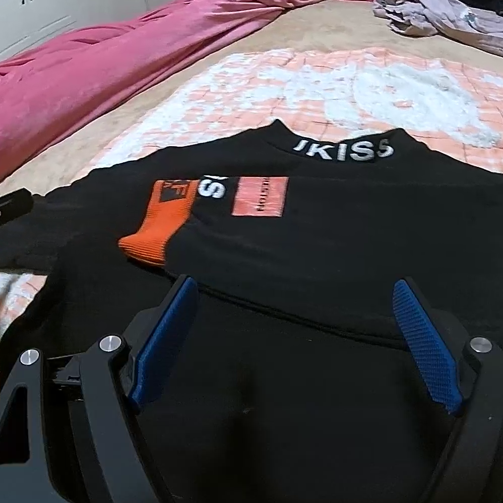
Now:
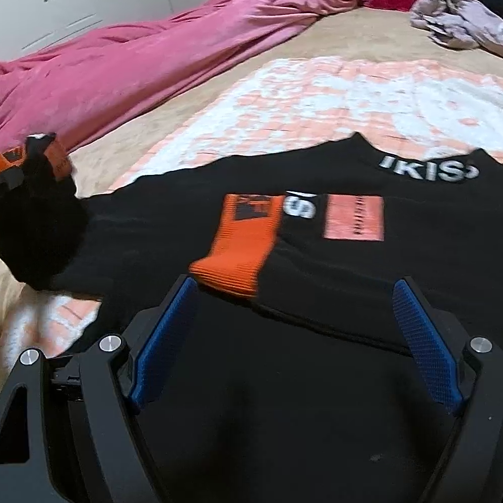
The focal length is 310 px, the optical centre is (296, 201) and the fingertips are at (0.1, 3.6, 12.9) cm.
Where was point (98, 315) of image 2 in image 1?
[44, 285]
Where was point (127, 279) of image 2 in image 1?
[70, 256]
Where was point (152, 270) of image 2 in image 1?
[90, 247]
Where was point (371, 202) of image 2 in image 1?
[277, 182]
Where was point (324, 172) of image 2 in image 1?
[242, 157]
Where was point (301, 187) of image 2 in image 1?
[219, 171]
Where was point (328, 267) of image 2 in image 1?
[224, 240]
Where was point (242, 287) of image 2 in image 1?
[154, 257]
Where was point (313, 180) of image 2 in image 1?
[232, 164]
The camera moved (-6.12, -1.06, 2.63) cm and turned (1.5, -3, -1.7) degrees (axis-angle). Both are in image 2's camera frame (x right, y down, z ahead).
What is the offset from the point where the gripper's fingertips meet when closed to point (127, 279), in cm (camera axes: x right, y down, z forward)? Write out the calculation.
Match in image 1: (70, 256)
Lens distortion: too large to triangulate
Depth by eye: about 19.9 cm
Right of the camera: about -12.4 cm
Down from the camera: about 5.7 cm
Offset = (right, down, depth) - fingertips = (-12.4, 5.7, 19.9) - (0.1, 3.6, 12.9) = (-12.5, 2.1, 7.0) cm
If I closed now, would that point be between the fingertips? no
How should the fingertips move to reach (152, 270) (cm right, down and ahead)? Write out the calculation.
Match in image 1: (90, 247)
Lens distortion: too large to triangulate
Depth by eye: about 20.8 cm
Right of the camera: about -10.6 cm
Down from the camera: about 5.1 cm
Offset = (right, down, depth) - fingertips = (-10.6, 5.1, 20.8) - (0.1, 3.6, 12.9) = (-10.7, 1.5, 7.9) cm
If I closed now, would that point be between the fingertips? no
